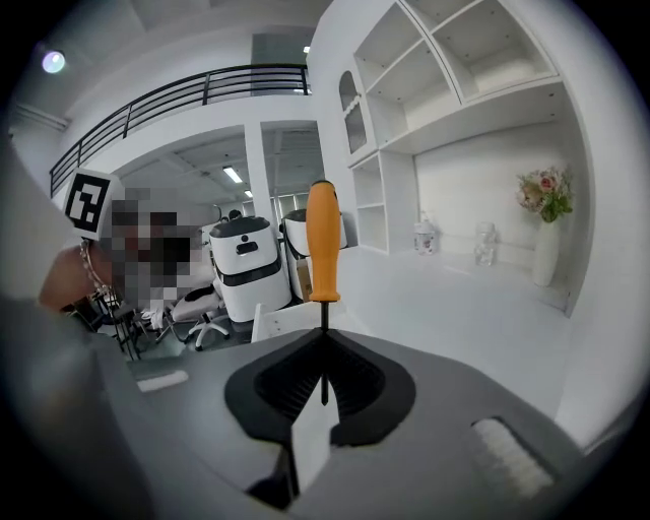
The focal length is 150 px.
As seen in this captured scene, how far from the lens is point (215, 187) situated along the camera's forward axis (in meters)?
3.588

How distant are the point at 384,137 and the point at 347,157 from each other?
0.275 metres

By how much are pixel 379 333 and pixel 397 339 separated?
37 millimetres

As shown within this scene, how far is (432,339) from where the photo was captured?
8.66 inches

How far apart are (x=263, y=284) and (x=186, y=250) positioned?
108.4 centimetres

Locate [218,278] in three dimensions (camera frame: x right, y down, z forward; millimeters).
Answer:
(-869, 190, 1098)

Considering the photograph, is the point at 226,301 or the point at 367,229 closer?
the point at 367,229

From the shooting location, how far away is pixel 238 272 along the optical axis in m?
1.070

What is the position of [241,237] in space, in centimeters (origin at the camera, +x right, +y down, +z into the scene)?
(-62.4, -13.7, 104.8)

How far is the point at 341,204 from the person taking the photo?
1.597 meters

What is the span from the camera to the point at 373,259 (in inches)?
26.94

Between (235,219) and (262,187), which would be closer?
(235,219)

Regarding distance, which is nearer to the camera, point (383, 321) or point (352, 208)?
point (383, 321)

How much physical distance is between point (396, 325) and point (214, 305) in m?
1.482

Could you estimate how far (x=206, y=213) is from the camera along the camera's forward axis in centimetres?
15.7

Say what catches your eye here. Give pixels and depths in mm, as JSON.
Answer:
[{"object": "screwdriver", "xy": [323, 241], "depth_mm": 110}]

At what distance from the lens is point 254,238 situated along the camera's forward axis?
3.626 ft

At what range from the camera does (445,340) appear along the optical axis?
208mm
